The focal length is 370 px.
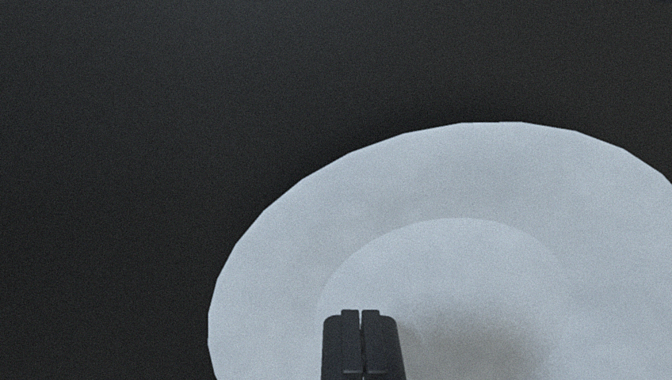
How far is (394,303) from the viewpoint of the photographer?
19.7 centimetres

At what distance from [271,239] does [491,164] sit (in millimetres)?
97

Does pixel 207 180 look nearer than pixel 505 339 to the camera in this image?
Yes

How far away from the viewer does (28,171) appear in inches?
6.59

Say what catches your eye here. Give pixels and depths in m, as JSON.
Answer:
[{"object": "plate", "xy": [461, 260], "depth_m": 0.185}]

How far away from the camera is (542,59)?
14.7 cm

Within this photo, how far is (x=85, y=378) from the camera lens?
0.228 metres

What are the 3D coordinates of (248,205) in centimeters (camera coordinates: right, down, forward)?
(-4.1, 0.7, 17.5)

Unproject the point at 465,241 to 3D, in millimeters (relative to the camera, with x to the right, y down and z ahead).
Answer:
(63, 25, 180)

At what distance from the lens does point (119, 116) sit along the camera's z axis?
0.514 feet

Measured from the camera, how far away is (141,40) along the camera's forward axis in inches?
5.65

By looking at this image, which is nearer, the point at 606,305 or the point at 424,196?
the point at 424,196

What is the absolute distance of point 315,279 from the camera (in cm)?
18.6

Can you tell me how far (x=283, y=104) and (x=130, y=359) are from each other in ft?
0.599

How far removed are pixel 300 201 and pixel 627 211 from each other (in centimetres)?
13.8

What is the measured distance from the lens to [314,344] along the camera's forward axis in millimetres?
209

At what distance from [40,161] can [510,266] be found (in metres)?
0.227

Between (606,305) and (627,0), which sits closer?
(627,0)
